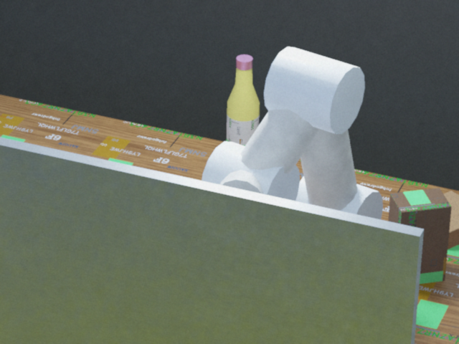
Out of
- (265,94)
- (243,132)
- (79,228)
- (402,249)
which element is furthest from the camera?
(243,132)

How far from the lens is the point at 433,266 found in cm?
335.0

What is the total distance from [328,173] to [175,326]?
41.0cm

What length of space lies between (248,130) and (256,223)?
92.6 cm

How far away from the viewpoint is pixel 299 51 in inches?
118.73

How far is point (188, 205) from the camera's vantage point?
2732 millimetres

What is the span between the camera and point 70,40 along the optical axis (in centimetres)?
421.8

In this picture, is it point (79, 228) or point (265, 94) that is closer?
point (79, 228)

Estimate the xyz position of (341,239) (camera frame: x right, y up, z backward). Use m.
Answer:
(0.153, -0.093, -2.665)

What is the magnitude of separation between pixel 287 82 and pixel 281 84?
0.010m

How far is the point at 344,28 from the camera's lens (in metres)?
3.956

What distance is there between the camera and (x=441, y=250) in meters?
3.336

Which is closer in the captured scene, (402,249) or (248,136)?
(402,249)

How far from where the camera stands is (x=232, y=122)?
142.40 inches

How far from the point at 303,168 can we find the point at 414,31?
863mm

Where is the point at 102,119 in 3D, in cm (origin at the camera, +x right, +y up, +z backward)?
(-25.1, 10.4, -383.7)

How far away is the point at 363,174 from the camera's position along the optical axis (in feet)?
12.058

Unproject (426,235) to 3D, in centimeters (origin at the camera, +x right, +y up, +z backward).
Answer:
(33.5, -10.8, -331.2)

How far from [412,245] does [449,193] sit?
940 mm

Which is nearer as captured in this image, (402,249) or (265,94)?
(402,249)

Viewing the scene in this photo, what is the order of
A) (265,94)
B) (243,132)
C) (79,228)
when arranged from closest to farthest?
(79,228)
(265,94)
(243,132)

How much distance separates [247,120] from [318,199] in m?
0.489

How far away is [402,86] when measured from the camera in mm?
3972
